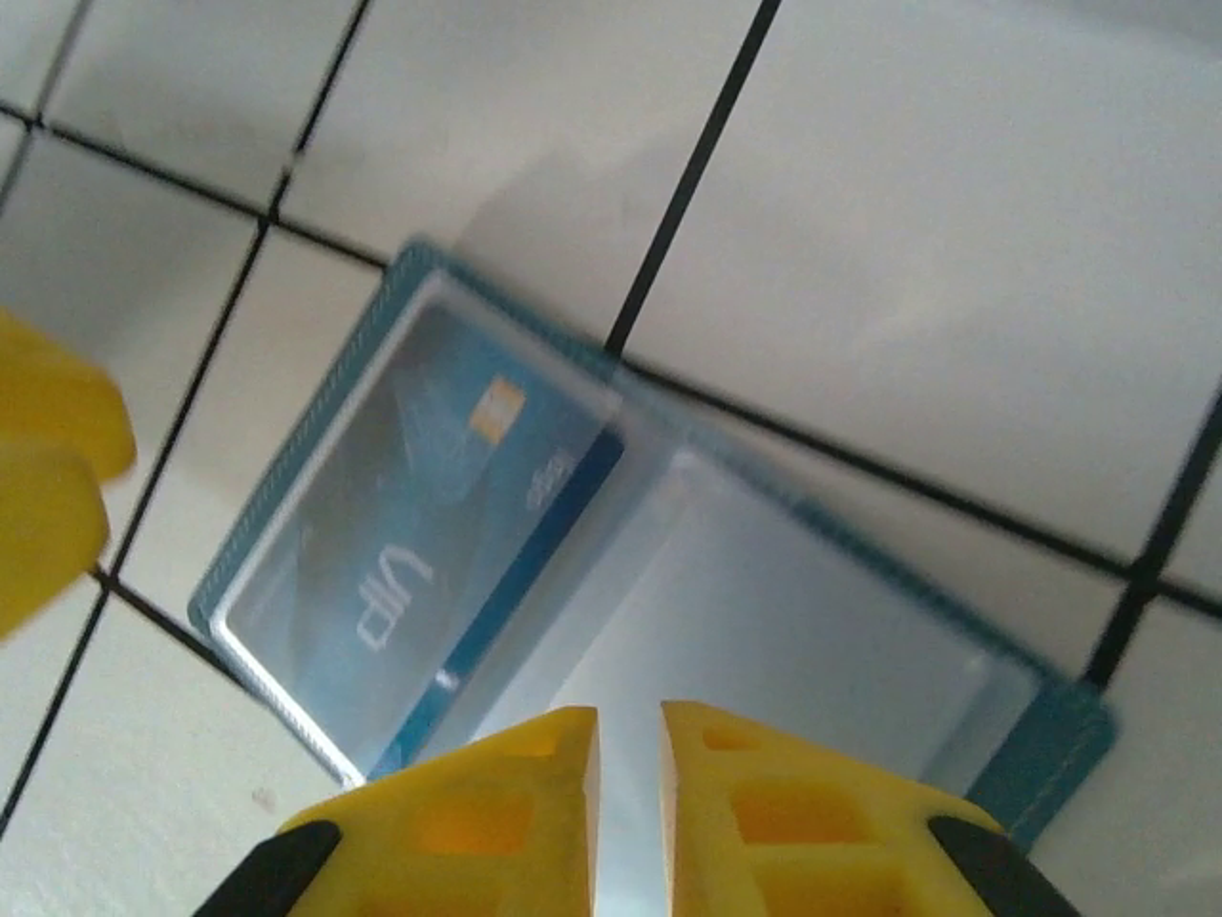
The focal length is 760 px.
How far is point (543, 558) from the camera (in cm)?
14.1
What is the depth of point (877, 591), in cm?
12.2
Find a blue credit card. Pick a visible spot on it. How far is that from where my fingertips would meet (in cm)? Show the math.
Where the fingertips would meet: at (627, 745), depth ≈ 9.3 cm
Blue credit card: at (464, 463), depth ≈ 14.9 cm
Ahead = object depth − fingertip depth = 14.9 − 9.3 = 5.6 cm
Right of the fingertips ≈ -3.1 cm
Down from the fingertips ≈ -3.5 cm
Distance = √(ahead² + right² + down²) = √(5.6² + (-3.1)² + (-3.5)²) = 7.3 cm
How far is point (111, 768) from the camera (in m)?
0.18
